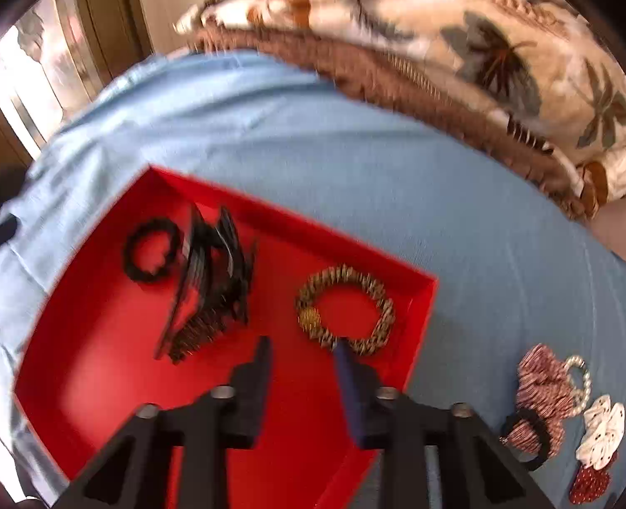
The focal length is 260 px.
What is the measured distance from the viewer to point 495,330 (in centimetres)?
15.7

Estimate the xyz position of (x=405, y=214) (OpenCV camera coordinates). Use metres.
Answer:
(0.078, -0.034, 0.203)

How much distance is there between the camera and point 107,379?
11.7 centimetres

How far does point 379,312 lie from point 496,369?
4.32 inches

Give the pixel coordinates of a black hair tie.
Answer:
(153, 256)

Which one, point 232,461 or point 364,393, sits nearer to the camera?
point 364,393

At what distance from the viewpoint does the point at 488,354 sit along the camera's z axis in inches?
5.81

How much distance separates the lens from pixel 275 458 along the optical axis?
0.109 meters

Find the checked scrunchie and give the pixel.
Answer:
(544, 400)

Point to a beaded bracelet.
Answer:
(344, 308)

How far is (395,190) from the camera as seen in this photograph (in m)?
0.217

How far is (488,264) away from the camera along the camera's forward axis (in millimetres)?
185

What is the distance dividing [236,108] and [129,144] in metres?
0.142

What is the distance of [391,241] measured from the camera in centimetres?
19.0

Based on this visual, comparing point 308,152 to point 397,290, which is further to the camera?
point 308,152

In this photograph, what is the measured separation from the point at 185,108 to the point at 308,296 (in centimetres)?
29.6

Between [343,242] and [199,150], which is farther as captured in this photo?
[199,150]

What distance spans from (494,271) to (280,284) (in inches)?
7.13

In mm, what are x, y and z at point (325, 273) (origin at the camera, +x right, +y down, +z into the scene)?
(8, 12, 161)

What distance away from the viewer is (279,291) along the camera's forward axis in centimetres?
16.0
